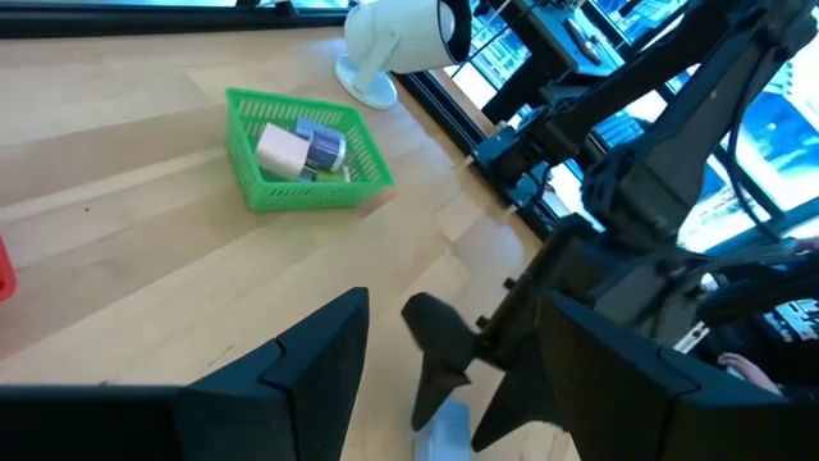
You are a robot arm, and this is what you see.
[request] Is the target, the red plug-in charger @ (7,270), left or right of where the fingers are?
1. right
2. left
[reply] 2.
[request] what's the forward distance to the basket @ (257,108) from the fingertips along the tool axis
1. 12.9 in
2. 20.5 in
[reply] 1.
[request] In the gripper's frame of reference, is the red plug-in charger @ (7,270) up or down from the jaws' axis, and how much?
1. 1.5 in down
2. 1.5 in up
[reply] 1.
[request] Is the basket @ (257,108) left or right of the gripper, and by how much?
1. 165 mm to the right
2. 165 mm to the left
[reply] 2.
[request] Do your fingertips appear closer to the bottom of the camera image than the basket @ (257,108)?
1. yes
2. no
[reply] 1.
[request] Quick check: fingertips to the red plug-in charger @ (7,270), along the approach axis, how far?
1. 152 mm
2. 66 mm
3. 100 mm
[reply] 3.
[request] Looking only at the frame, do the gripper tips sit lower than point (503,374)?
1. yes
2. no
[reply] 2.
